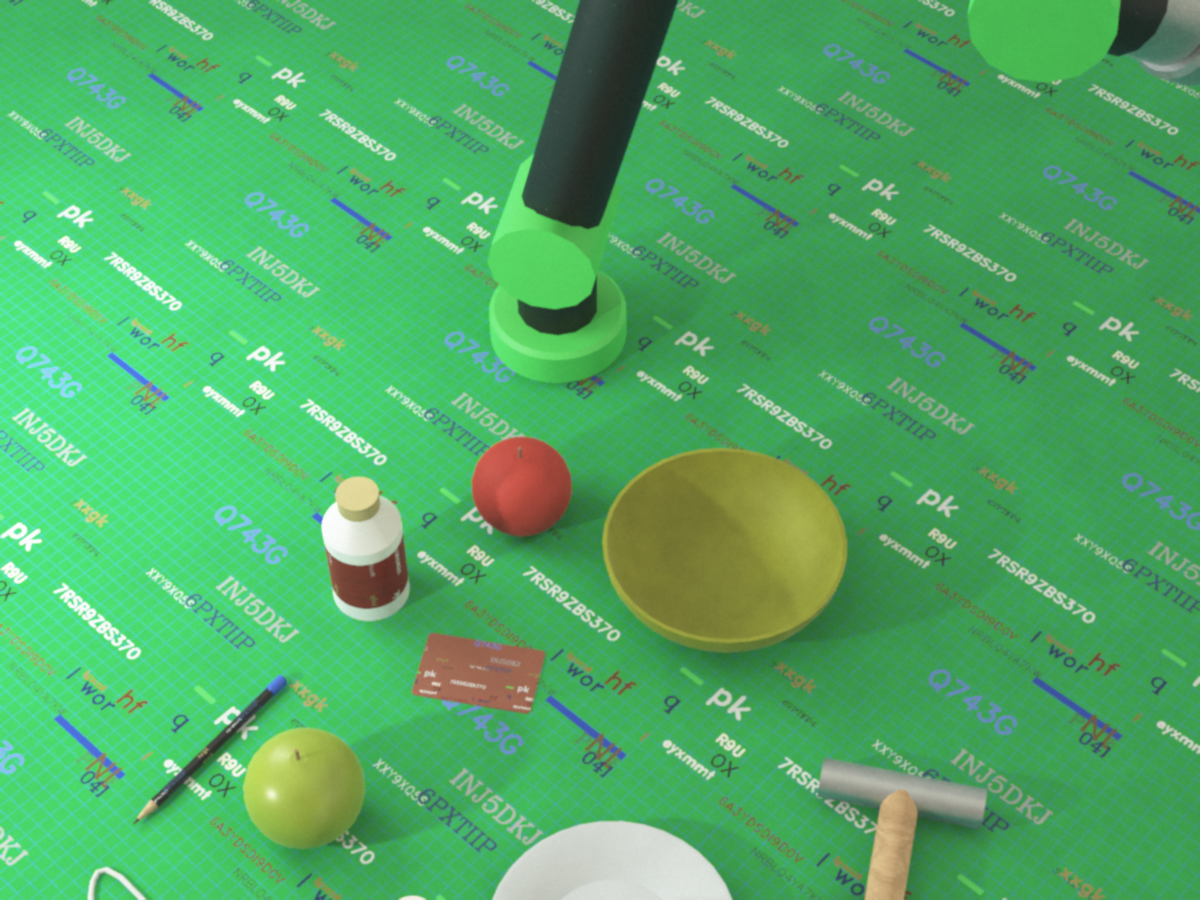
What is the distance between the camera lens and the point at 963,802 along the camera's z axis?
1412mm

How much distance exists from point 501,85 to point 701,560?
1.848 ft

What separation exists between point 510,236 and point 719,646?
348 millimetres

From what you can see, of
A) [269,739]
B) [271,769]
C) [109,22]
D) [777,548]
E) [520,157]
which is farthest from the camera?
[109,22]

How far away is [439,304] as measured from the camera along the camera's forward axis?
5.720 ft

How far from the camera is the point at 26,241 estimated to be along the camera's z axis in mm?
1794

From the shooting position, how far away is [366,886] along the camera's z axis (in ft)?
4.61

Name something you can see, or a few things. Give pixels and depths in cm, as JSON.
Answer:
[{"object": "card", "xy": [479, 673], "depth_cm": 151.0}, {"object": "bowl", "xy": [724, 549], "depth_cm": 157.5}]

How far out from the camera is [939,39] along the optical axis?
6.413ft

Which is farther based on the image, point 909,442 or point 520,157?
point 520,157

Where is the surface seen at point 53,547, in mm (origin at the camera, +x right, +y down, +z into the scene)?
(-408, 73, 1586)

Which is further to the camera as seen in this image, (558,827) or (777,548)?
(777,548)

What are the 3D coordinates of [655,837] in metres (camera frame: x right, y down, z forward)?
(0.037, 0.256, 1.406)

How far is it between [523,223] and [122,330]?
1.216 ft

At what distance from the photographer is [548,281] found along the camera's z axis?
160.8 centimetres

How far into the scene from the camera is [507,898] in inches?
54.29

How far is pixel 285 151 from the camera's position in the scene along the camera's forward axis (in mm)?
1863

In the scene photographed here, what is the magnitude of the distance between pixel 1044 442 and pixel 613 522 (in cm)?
35.5
